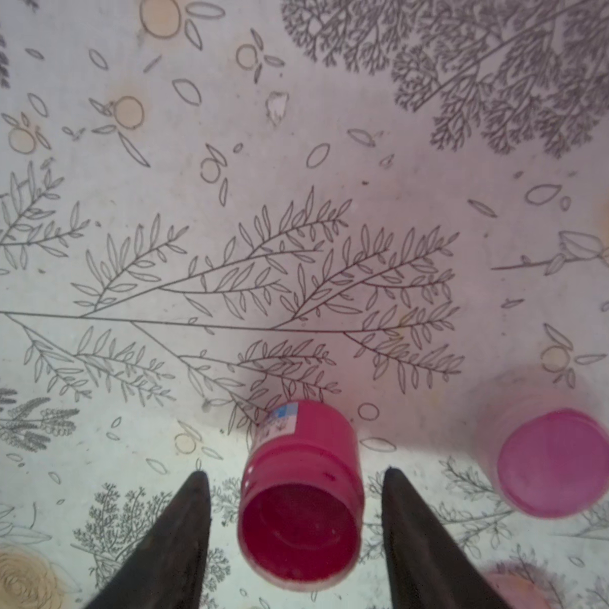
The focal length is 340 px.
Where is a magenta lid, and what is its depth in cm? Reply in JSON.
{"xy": [558, 455], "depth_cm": 9.3}
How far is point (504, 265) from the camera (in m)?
0.096
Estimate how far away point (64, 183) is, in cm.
9.3
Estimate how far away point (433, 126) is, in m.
0.090
